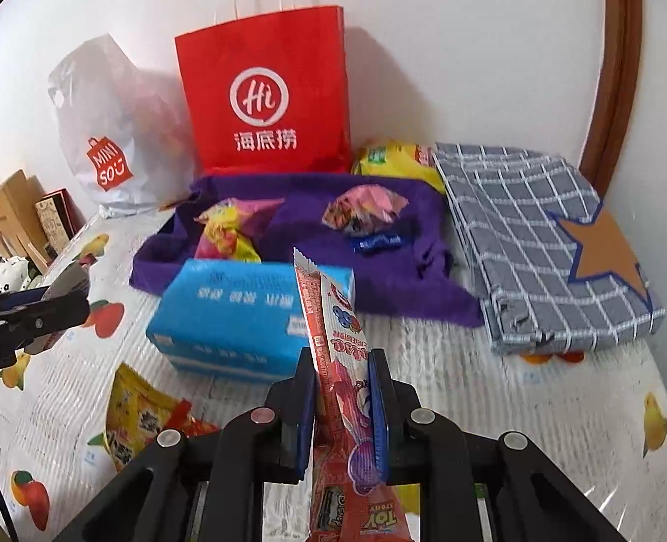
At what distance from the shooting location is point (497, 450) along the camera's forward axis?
0.06m

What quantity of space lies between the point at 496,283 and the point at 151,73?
628 millimetres

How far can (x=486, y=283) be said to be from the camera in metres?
0.25

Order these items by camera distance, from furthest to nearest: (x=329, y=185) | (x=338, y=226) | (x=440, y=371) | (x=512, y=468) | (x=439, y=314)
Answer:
(x=329, y=185) > (x=338, y=226) > (x=439, y=314) > (x=440, y=371) > (x=512, y=468)

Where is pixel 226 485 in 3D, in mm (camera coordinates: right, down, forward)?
(-23, 44, 49)

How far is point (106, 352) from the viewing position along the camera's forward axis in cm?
25.0

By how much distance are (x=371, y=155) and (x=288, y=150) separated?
0.12 m

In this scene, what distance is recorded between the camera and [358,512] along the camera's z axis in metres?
0.07

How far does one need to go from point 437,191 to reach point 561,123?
1.038 ft

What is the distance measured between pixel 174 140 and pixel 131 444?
0.43 m

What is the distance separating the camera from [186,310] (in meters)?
0.21

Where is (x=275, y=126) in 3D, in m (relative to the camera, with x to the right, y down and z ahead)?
(-0.080, -0.196, 0.379)

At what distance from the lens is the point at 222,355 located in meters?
0.20

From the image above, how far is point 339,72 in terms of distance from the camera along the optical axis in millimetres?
314

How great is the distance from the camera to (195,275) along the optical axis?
0.781ft

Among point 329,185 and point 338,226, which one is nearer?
point 338,226

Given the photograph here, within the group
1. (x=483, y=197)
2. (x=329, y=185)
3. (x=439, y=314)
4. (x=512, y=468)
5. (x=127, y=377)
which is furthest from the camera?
(x=329, y=185)

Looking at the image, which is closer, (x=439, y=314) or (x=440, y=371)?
(x=440, y=371)

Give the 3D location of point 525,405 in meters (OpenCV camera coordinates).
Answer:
(0.154, 0.108, 0.195)

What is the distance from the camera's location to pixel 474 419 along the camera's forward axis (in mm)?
194

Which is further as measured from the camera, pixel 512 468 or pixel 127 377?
pixel 127 377

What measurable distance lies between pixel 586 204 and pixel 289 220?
42.3cm

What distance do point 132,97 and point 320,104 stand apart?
0.29 m
